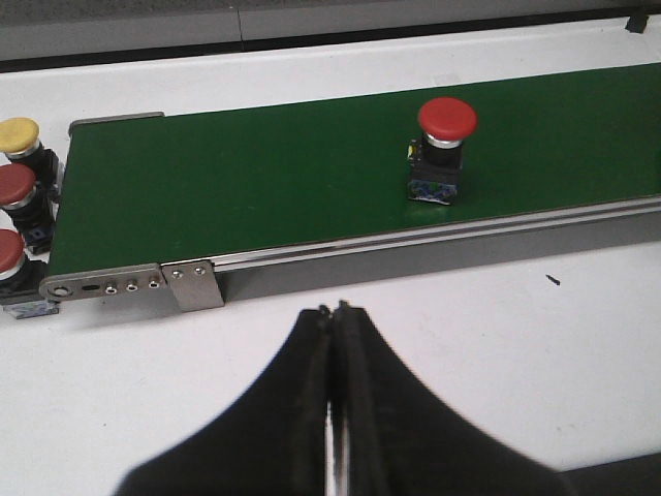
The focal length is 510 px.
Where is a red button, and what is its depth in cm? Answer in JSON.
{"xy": [446, 118], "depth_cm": 34.3}
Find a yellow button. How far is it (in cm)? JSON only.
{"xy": [19, 131], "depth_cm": 41.6}
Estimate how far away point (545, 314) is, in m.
0.406
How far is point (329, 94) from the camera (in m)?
0.557
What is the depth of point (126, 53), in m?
0.587
